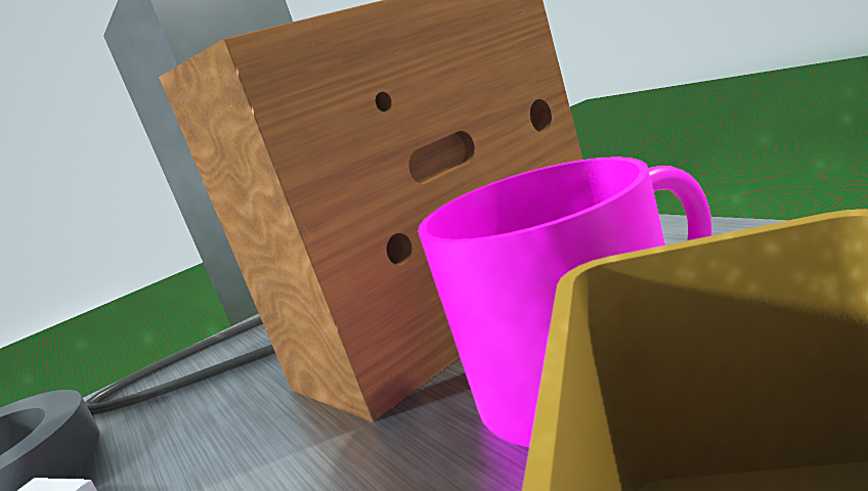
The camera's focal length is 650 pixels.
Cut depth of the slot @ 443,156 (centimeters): 0.7
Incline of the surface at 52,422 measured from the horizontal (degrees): 0
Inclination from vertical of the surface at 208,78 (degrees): 0
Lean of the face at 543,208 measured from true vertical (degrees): 0
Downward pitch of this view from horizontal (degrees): 16
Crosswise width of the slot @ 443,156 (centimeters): 1.7
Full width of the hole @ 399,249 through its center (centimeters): 1.5
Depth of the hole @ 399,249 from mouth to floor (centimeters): 1.5
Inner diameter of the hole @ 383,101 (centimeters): 0.9
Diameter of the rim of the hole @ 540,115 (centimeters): 1.8
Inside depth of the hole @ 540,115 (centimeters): 1.4
